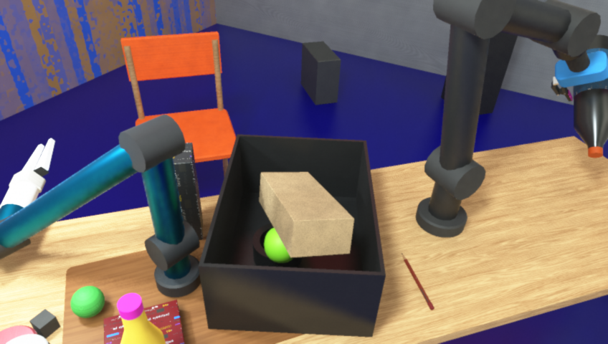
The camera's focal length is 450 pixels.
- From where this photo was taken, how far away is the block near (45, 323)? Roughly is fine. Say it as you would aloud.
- Seventy-eight centimetres.
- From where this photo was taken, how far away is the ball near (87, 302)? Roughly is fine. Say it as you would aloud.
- Seventy-nine centimetres.
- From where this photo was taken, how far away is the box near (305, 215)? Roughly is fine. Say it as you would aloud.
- Seventy-five centimetres.
